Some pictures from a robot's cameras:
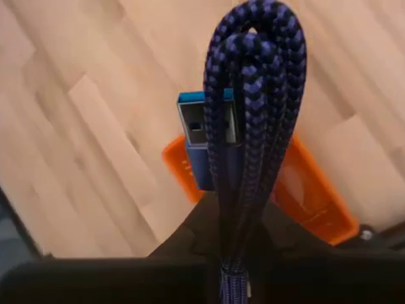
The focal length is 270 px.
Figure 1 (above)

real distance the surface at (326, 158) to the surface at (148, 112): 21.6 centimetres
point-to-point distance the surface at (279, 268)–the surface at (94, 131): 35.6 centimetres
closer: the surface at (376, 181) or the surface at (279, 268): The surface at (279, 268)
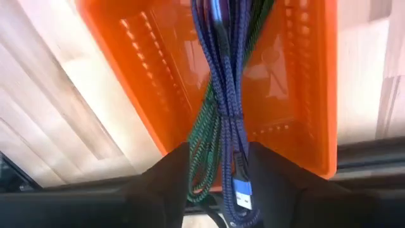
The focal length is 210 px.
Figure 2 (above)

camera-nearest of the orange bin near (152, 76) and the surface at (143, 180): The surface at (143, 180)
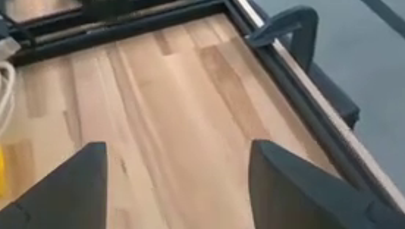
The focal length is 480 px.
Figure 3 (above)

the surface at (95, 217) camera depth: 8.3 centimetres
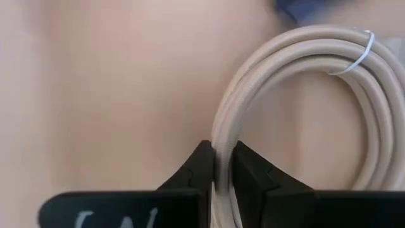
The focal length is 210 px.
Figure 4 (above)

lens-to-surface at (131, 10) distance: 10.3 centimetres
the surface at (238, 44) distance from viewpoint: 11.4 centimetres
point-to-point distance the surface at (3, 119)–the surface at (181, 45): 9.7 centimetres
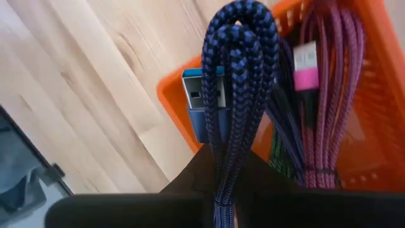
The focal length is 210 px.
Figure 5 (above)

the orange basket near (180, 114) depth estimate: 13.2 centimetres
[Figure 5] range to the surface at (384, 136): 12.9 centimetres
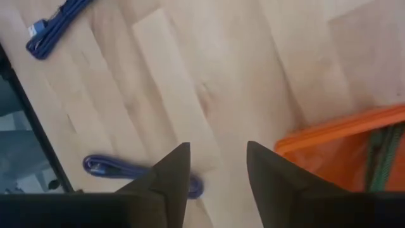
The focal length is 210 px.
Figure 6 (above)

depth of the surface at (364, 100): 18.8 centimetres
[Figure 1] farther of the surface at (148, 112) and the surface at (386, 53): The surface at (148, 112)
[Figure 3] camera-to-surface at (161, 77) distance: 60.0 centimetres
